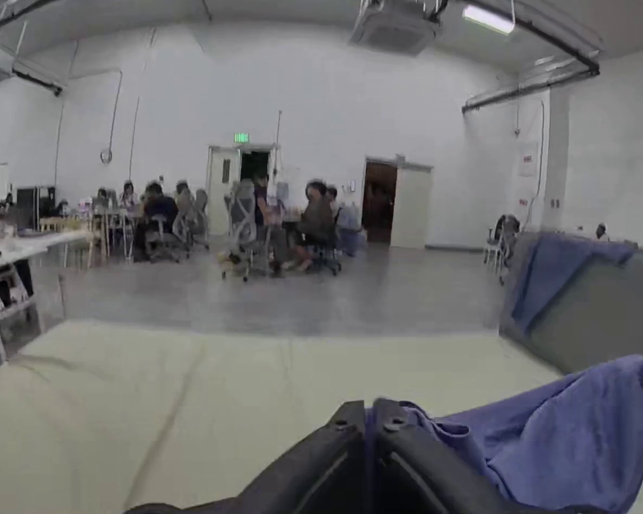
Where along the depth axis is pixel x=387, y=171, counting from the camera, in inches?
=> 275.9
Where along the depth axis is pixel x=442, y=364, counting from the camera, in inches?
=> 38.2
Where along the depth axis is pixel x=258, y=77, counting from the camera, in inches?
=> 243.4
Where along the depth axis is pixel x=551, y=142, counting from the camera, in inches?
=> 223.6
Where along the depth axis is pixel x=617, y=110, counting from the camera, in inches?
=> 155.4
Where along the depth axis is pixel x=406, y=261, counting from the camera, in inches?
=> 225.3
